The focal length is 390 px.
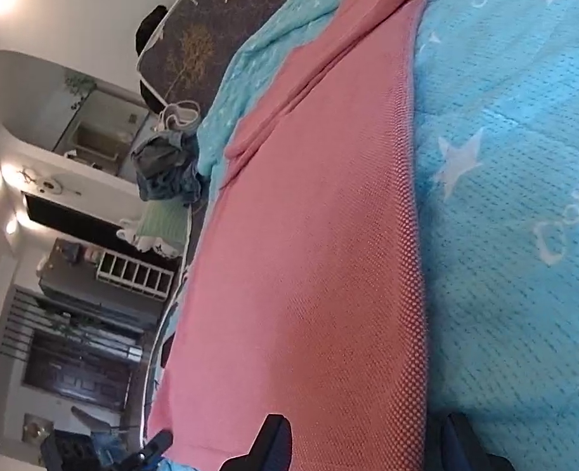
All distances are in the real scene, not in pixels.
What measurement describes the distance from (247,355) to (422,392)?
0.148 m

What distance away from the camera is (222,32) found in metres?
1.295

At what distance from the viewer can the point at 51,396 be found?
166.98 inches

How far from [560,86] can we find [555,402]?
110 mm

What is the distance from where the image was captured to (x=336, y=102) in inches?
11.14

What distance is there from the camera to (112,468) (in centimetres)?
30.3

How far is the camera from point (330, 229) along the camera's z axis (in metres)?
0.199

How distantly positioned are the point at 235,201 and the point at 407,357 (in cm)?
34.0

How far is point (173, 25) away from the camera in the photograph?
1401 millimetres

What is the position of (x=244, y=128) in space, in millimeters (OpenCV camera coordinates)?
(-68, -154, 550)

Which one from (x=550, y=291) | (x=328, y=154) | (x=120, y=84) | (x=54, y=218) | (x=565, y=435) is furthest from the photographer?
(x=54, y=218)

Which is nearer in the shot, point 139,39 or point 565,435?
point 565,435

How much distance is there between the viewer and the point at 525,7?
147 mm

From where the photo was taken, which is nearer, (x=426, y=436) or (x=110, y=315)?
(x=426, y=436)

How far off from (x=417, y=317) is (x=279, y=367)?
9.5cm

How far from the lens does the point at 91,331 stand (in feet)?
15.226

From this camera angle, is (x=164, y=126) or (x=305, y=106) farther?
(x=164, y=126)

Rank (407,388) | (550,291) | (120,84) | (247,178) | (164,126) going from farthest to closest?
(120,84) > (164,126) > (247,178) > (407,388) > (550,291)

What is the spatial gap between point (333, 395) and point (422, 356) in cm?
4.7

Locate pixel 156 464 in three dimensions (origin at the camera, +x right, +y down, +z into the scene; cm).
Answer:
(-14.9, 22.2, 34.0)

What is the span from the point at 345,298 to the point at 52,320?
18.031 feet

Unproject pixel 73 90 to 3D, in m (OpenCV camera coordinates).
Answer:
(-2.377, -1.672, 3.591)

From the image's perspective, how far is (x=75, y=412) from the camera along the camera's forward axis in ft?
14.084
